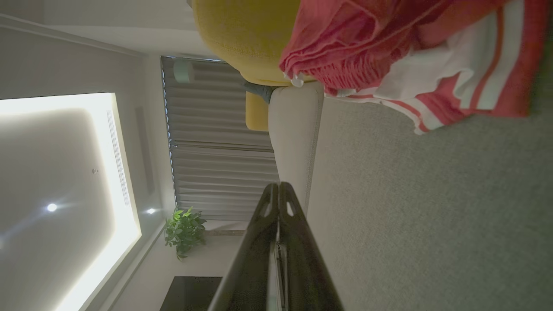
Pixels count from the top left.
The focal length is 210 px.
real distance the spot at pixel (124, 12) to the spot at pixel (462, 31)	2.18 m
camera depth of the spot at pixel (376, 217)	0.20 m
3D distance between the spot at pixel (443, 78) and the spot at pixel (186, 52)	3.35 m
